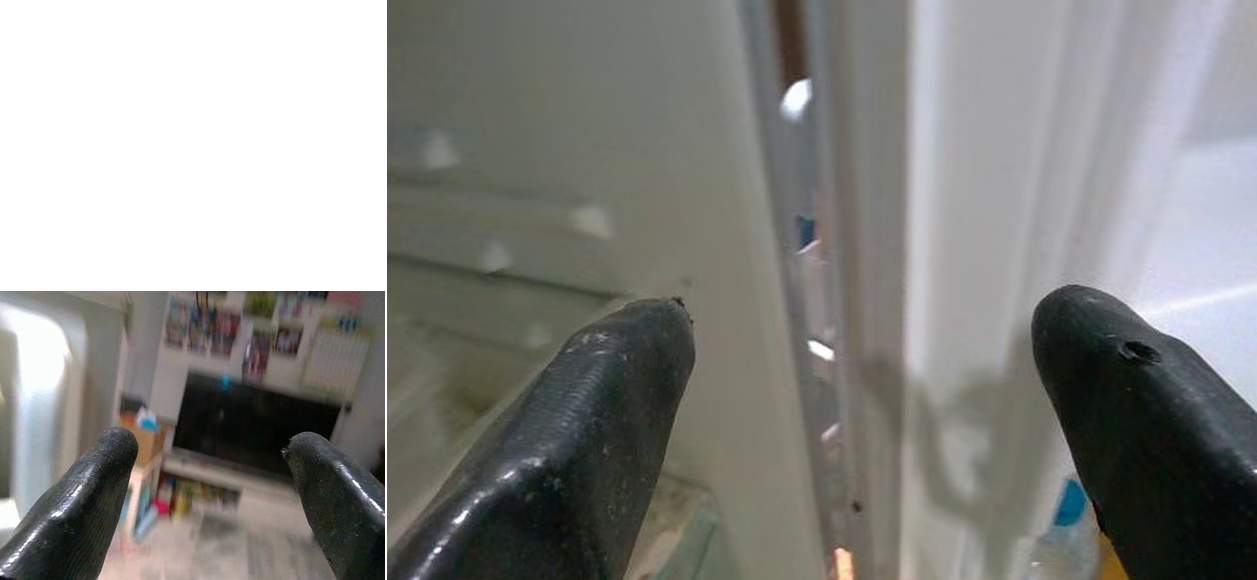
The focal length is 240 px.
point (316, 532) camera range = 3.2 in.
farther of point (129, 465) and point (343, 559) = Point (129, 465).
distance from point (339, 508) to point (107, 531) = 2.7 in.
